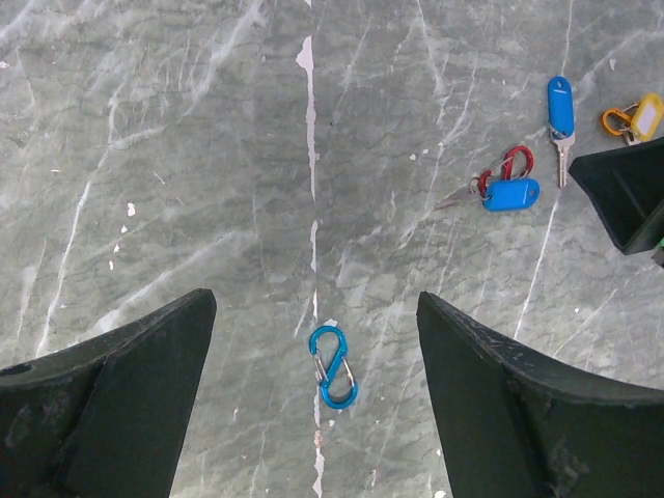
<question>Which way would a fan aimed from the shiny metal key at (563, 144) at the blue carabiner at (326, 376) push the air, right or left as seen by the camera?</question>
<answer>left</answer>
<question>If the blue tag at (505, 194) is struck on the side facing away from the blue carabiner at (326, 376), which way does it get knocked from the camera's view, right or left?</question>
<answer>left</answer>
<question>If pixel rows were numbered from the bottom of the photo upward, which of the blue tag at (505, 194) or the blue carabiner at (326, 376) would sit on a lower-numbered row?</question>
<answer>the blue carabiner</answer>
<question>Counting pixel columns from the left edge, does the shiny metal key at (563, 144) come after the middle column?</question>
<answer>yes</answer>
